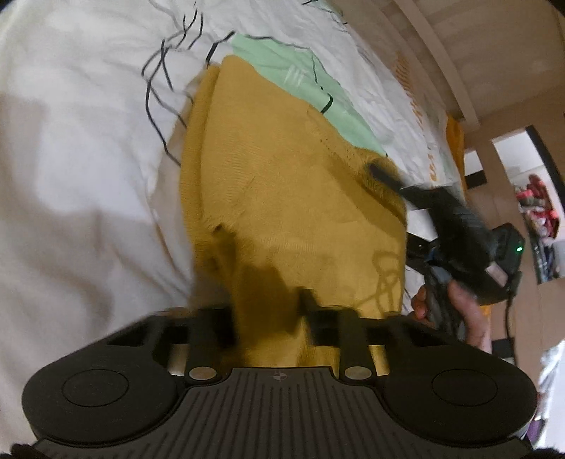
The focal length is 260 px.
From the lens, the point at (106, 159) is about 4.1 in away.
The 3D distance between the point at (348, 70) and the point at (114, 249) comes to 16.9 in.
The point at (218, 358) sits 2.7 in from the camera.
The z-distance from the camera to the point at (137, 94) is 4.8 in.
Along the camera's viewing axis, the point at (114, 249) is 4.0 in out.
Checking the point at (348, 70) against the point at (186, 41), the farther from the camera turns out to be the point at (348, 70).
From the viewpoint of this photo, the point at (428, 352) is 2.5 in away.
